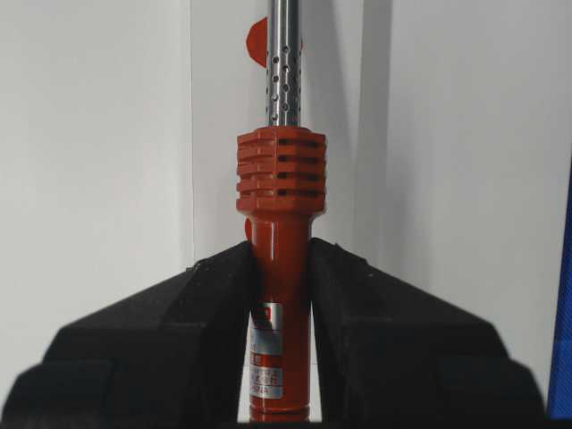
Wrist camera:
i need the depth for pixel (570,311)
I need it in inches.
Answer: 8.9in
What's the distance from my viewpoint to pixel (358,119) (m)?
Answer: 0.202m
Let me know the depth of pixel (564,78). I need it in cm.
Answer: 20.2cm
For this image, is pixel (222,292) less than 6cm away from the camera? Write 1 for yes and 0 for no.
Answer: 0
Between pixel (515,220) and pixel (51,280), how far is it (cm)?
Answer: 17.3cm
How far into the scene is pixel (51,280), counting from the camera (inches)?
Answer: 8.5in
